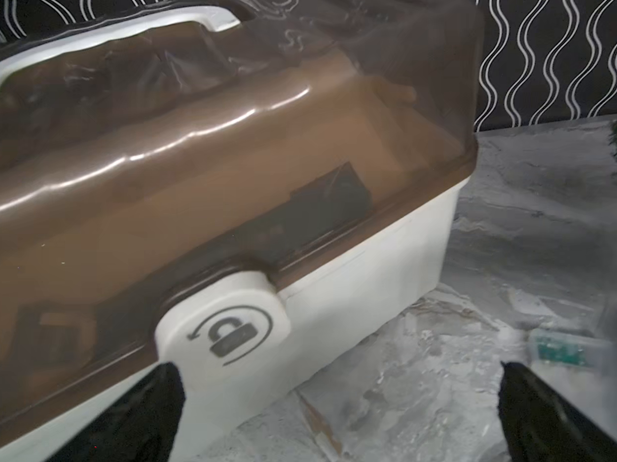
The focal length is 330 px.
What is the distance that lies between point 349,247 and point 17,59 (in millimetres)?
183

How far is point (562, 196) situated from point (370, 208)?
0.944 feet

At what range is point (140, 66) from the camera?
0.14 meters

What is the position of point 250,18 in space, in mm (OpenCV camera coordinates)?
(-29, -102, 165)

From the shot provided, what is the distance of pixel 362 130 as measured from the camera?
0.13 meters

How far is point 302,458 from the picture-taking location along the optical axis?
235 mm

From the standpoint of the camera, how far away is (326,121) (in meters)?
0.12

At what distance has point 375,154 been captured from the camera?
0.463 ft

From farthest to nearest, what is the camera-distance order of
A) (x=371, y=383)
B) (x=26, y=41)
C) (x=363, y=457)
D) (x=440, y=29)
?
(x=371, y=383)
(x=363, y=457)
(x=26, y=41)
(x=440, y=29)

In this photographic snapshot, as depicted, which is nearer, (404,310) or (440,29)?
(440,29)

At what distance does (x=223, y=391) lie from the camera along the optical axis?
0.20 metres

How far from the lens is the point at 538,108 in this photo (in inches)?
16.29

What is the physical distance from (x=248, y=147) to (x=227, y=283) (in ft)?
0.17

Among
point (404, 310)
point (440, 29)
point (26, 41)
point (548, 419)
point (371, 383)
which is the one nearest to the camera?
point (548, 419)

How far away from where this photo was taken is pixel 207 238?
12.7 centimetres

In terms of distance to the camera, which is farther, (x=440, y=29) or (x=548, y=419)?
(x=440, y=29)

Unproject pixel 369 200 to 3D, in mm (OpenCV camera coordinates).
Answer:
(30, -14, 155)

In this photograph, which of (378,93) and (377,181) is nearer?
(378,93)

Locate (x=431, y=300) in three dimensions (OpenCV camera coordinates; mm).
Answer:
(107, 55, 282)

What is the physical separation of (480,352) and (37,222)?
26.8 cm

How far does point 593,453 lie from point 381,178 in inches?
4.39

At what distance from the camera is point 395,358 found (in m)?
0.26

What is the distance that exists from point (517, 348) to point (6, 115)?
317 mm
